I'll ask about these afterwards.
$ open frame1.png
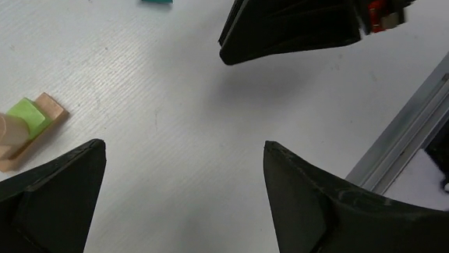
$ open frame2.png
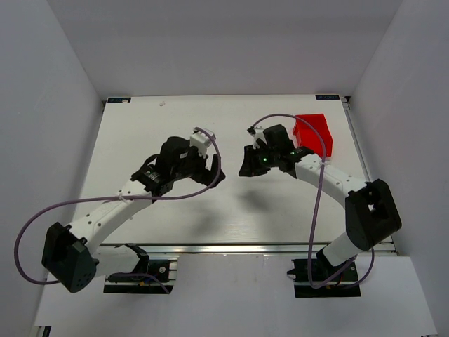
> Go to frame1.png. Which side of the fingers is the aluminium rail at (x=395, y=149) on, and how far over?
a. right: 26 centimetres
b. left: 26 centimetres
a.
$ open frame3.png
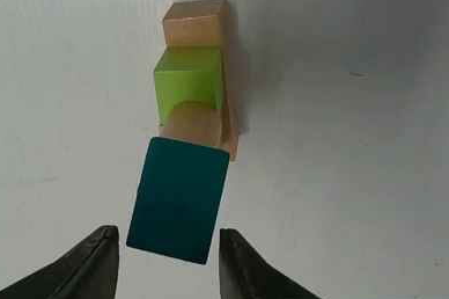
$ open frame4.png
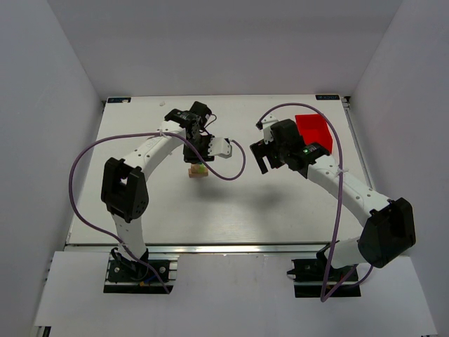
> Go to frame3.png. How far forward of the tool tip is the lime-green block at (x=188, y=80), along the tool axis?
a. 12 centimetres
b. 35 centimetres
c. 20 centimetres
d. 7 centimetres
d.
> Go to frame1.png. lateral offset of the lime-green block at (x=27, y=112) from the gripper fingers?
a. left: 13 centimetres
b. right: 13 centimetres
a.
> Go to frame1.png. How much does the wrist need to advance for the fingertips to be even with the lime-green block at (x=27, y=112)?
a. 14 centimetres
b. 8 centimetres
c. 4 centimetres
b.
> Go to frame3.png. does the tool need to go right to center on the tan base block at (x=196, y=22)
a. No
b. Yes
b.
